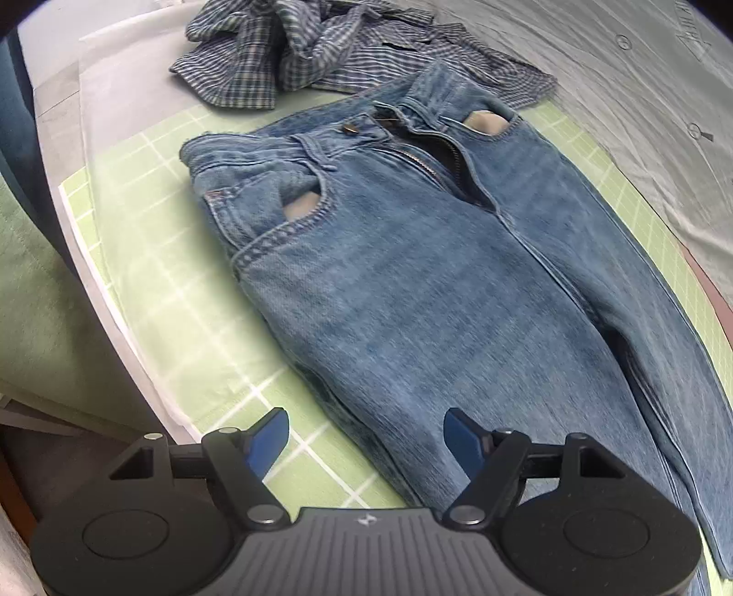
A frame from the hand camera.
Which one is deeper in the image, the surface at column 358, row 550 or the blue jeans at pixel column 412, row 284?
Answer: the blue jeans at pixel column 412, row 284
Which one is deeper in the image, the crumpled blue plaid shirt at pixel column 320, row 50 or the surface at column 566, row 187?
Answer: the surface at column 566, row 187
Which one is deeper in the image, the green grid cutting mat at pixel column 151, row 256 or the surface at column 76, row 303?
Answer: the surface at column 76, row 303
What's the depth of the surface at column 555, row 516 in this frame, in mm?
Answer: 54 mm
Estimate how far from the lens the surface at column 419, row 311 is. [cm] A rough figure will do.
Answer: 20 cm
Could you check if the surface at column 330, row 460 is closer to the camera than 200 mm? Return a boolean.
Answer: true
